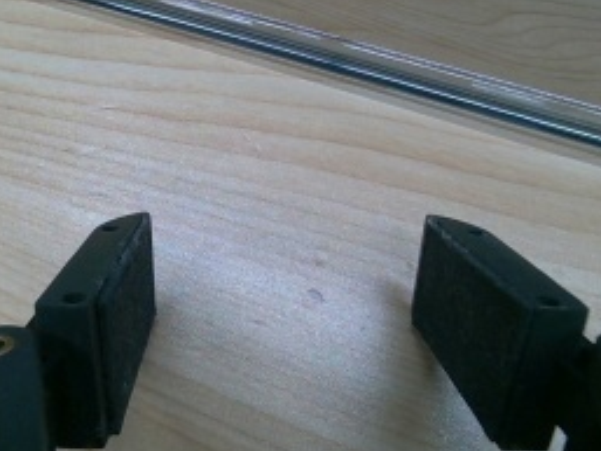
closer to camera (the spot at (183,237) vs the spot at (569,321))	the spot at (569,321)
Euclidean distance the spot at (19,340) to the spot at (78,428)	0.6 in
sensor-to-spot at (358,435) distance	3.8 in
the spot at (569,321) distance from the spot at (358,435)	1.8 in
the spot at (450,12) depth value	6.2 in
